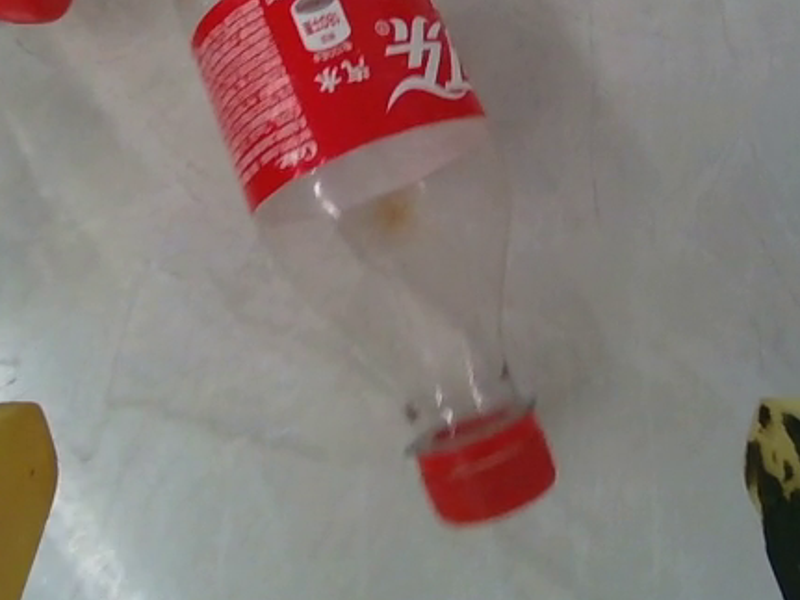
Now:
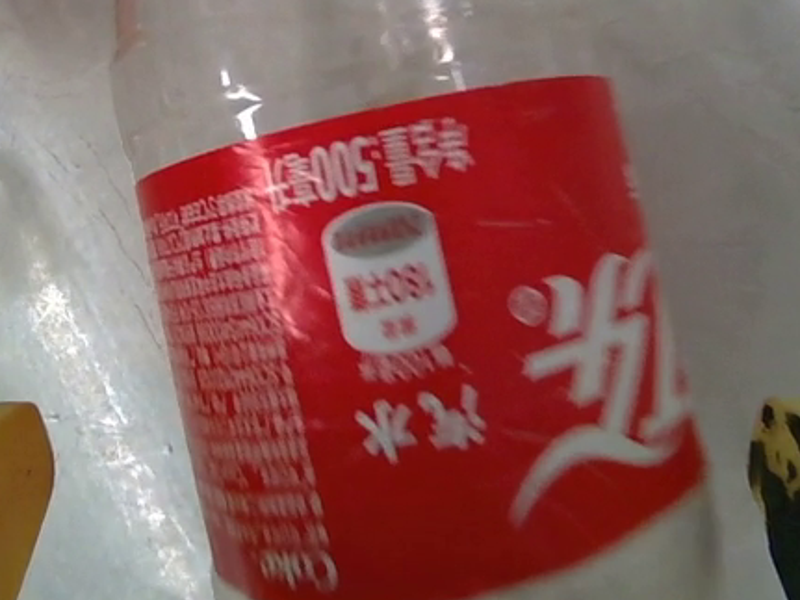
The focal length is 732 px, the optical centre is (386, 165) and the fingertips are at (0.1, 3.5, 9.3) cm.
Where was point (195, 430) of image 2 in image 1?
[240, 126]
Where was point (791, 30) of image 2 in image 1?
out of view
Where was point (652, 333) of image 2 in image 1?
[445, 50]
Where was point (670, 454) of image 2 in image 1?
[460, 96]
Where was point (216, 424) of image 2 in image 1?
[251, 112]
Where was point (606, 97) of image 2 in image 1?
out of view
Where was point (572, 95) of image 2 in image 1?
out of view
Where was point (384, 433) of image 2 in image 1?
[327, 81]
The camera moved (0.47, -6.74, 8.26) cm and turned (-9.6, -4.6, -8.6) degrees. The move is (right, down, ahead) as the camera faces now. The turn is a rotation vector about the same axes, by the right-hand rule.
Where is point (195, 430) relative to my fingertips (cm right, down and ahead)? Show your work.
Match in image 1: (240, 126)
Lens distortion: small
Without the rotation = (240, 126) rotated by (9.6, 4.6, 8.6) degrees = (314, -15)
Parallax in y = -15 - 430 = -445 px
Pixels from centre = -15 - 165 = -180 px
Depth = (focal length * move down - pixels from centre * move ahead) / parallax = (732 * (-6.74) - (-180) * 8.26) / (-445) = (-4933.68 - (-1486.8)) / (-445) = -3446.88 / (-445) = 7.7 cm
Right of the camera = (x - centre x) * depth / focal length = (195 - 386) * 7.7 / 732 = -2.0 cm
Down from the camera = (y - centre y) * depth / focal length = (430 - 165) * 7.7 / 732 = 2.8 cm
Offset = (right, down, depth) - fingertips = (-2.0, 2.8, 7.7) - (0.1, 3.5, 9.3) = (-2.1, -0.7, -1.6) cm
Between the fingers? maybe
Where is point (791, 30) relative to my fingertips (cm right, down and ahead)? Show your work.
Match in image 1: out of view, so can't triangulate
Depth by eye: about 11.8 cm
Right of the camera = (x - centre x) * depth / focal length = (791 - 386) * 11.8 / 732 = 6.5 cm
Down from the camera = (y - centre y) * depth / focal length = (30 - 165) * 11.8 / 732 = -2.2 cm
Offset = (right, down, depth) - fingertips = (6.5, -2.2, 11.8) - (0.1, 3.5, 9.3) = (6.4, -5.7, 2.5) cm
Between the fingers? no
